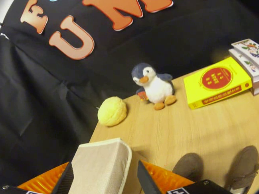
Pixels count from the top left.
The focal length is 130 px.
### So how far is the storage box seen at (100,179) from the plush penguin seen at (155,84)? Measure in inches. Don't use digits.
Eighteen inches.

### Estimate how far the surface at (169,89) lies from the round yellow plush ball seen at (112,111) in the physical scene. Measure in inches. Don't use digits.
Twelve inches.

### Tell me the depth offset from the storage box seen at (100,179) to the round yellow plush ball seen at (112,111). Measure in inches. Don't use digits.
Sixteen inches.

